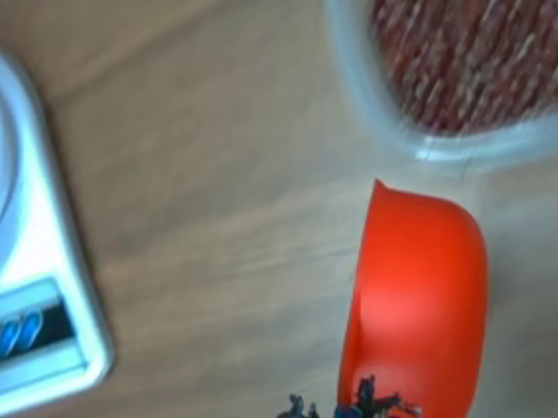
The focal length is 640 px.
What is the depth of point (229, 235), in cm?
34.1
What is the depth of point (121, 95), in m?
0.358
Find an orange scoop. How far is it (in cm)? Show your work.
Position in the image: (420, 286)
Endpoints: (351, 304), (483, 327)
Apparent size = sqrt((483 - 351)^2 + (327 - 304)^2) = 134 px
True size ≈ 2.9 cm
Distance from the camera = focal length * true size / apparent size = 640 * 2.9 / 134 = 13.9 cm
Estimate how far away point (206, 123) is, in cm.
34.6
